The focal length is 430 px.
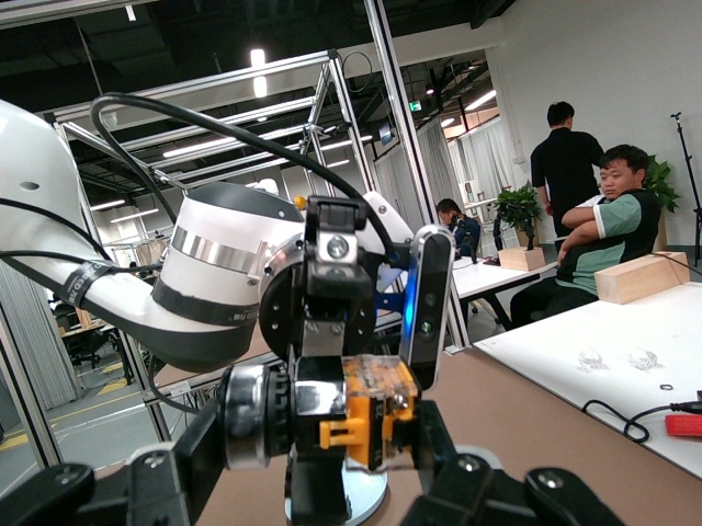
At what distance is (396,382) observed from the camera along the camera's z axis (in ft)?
0.476

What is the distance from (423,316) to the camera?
0.735ft

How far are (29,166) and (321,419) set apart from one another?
0.375m

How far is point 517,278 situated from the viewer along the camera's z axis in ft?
6.595

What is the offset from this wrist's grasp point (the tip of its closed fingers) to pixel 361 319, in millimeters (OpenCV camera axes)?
(15, -30, 69)

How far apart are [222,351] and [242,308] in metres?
0.042

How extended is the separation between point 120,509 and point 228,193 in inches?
11.02

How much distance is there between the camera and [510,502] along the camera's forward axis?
0.339 ft

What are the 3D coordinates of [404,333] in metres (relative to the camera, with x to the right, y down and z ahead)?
(0.028, 0.038, 0.234)

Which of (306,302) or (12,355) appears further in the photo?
(12,355)

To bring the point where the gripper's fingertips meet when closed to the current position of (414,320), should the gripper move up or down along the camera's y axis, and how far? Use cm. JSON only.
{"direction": "up", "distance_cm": 3.0}

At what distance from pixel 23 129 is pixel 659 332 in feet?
4.104

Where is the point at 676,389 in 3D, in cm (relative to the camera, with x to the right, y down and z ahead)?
(59.8, 23.2, 77.9)

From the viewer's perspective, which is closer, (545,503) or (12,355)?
(545,503)

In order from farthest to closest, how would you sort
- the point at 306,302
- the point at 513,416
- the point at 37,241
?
the point at 513,416 > the point at 37,241 > the point at 306,302

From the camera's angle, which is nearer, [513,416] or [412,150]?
[513,416]

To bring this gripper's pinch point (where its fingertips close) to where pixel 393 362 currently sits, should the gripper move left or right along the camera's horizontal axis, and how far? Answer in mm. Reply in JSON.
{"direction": "right", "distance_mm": 26}

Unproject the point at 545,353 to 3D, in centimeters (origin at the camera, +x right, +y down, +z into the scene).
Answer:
(48.9, 22.6, 107.5)

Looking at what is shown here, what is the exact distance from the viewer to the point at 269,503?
2.540 ft

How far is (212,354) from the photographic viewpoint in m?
0.358

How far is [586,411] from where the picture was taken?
789mm

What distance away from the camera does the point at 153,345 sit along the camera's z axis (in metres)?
0.346

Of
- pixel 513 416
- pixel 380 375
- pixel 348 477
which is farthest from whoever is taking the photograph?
pixel 513 416

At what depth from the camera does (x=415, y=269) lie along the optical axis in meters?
0.227

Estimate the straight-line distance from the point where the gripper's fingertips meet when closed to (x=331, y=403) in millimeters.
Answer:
32

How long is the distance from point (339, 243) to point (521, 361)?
103.5 centimetres

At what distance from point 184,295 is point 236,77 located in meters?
1.647
